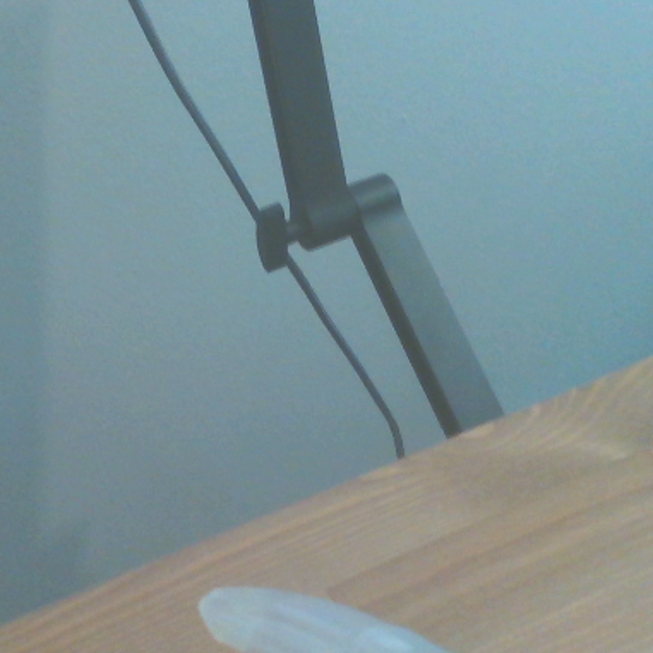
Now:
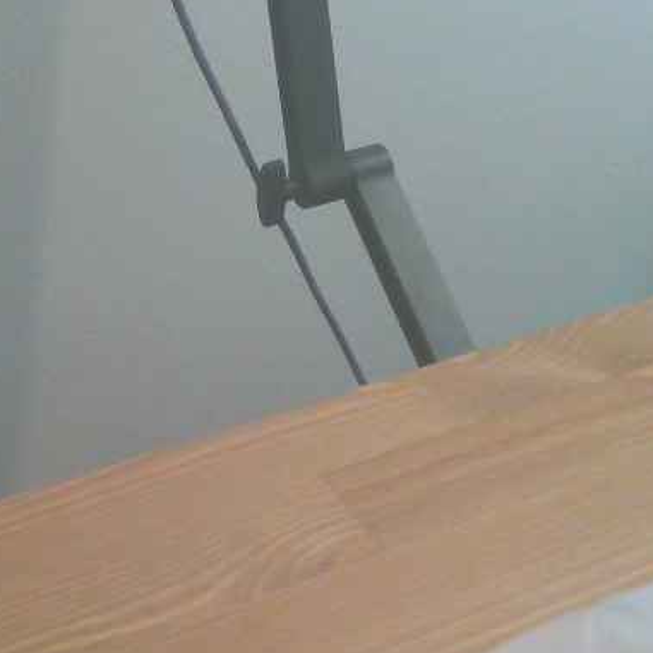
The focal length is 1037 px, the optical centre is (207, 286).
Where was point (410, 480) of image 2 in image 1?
[423, 593]
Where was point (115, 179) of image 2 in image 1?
[114, 205]
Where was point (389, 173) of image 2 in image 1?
[396, 207]
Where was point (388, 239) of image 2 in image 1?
[397, 280]
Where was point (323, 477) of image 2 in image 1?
[330, 591]
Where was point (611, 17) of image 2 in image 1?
out of view
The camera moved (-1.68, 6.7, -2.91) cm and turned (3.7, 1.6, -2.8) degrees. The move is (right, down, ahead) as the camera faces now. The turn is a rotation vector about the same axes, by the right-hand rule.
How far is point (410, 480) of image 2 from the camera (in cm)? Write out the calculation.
In image 1: (423, 593)
Lens distortion: small
Corrected for the turn = (423, 593) rotated by (-3.7, -1.6, 2.8) degrees = (380, 675)
Disparity in y = 675 - 480 = 195 px
Pixels from centre = 675 - 286 = 389 px
Depth = (focal length × move down - pixels from centre × move ahead) / disparity = (1037 × 6.7 - 389 × (-2.91)) / 195 = (6947.9 - (-1131.99)) / 195 = 8079.89 / 195 = 41.4 cm
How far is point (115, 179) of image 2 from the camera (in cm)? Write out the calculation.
In image 1: (114, 205)
Lens distortion: small
Corrected for the turn = (114, 205) rotated by (-3.7, -1.6, 2.8) degrees = (88, 267)
Disparity in y = 267 - 179 = 88 px
Pixels from centre = 267 - 286 = -19 px
Depth = (focal length × move down - pixels from centre × move ahead) / disparity = (1037 × 6.7 - (-19) × (-2.91)) / 88 = (6947.9 - 55.29) / 88 = 6892.61 / 88 = 78.3 cm
